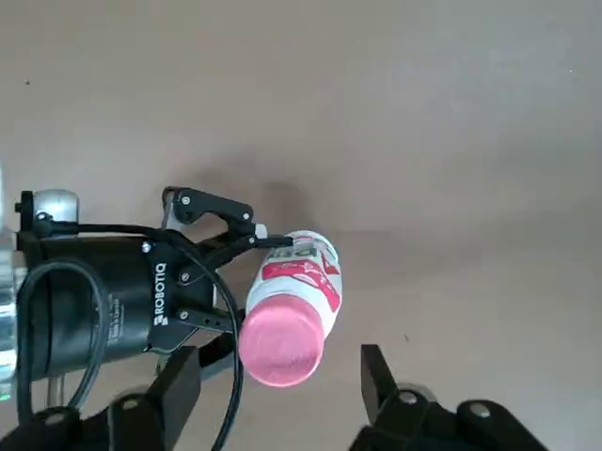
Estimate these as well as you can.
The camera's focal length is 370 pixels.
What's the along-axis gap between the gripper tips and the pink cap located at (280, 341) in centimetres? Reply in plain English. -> I'd say 1.2 centimetres.
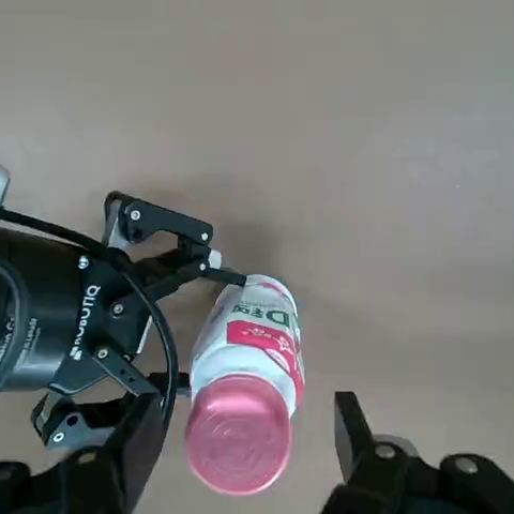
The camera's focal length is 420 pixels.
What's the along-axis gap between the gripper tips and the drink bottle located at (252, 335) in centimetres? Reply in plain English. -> I'd say 3.6 centimetres.
